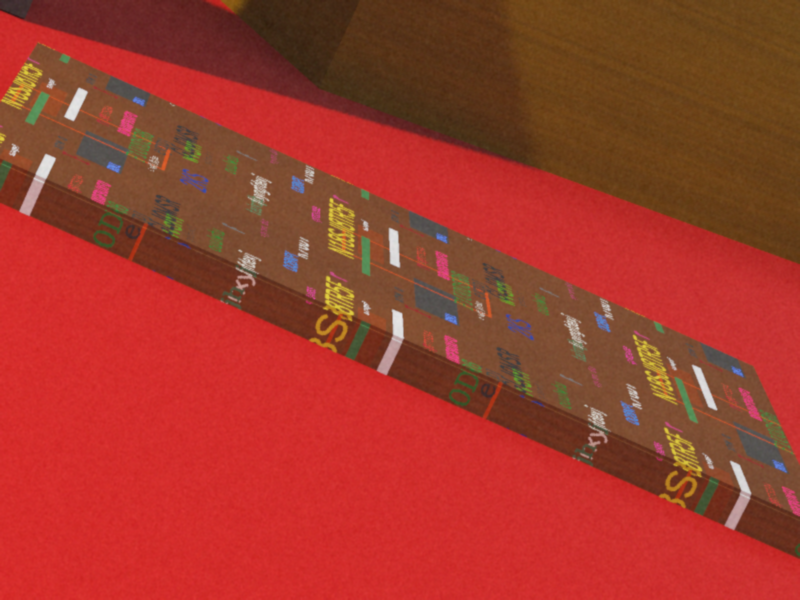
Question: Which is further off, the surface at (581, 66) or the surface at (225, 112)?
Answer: surface at (581, 66)

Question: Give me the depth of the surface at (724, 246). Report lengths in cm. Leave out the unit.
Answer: 122.4

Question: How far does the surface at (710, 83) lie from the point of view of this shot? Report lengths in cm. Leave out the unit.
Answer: 121.5

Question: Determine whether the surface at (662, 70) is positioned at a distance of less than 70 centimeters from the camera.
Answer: Nope

